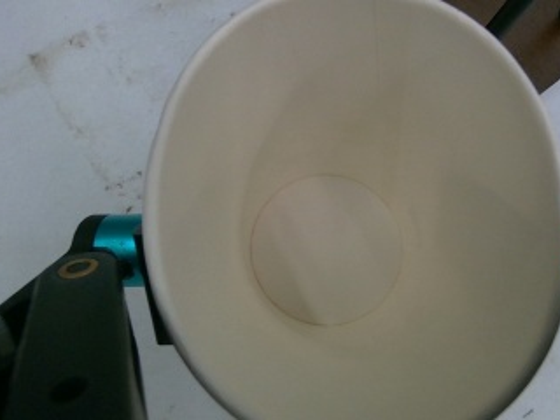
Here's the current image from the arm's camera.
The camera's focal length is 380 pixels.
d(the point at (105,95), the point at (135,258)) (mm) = 100
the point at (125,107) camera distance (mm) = 150
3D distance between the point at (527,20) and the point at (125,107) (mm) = 168
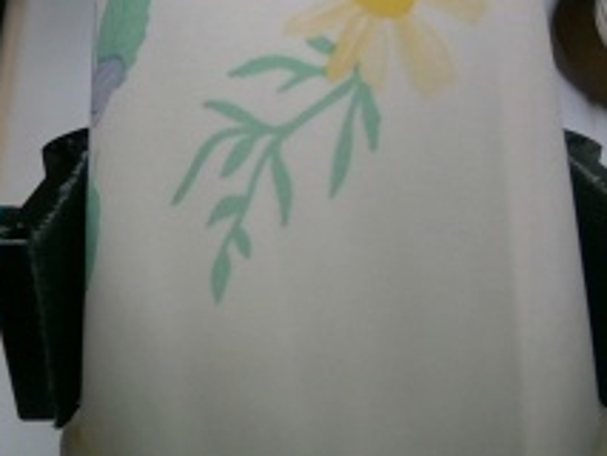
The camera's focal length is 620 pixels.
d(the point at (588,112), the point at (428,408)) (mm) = 241
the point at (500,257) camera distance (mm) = 62
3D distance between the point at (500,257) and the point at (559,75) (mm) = 245
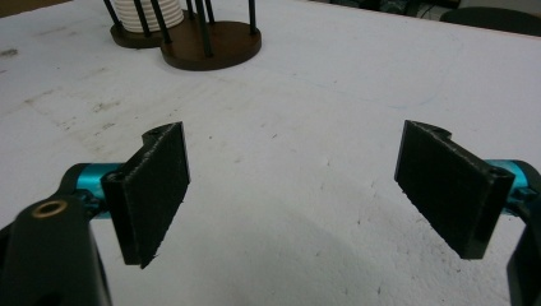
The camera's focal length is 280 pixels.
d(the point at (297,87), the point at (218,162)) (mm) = 104
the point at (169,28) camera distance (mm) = 327
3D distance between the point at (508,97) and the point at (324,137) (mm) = 152
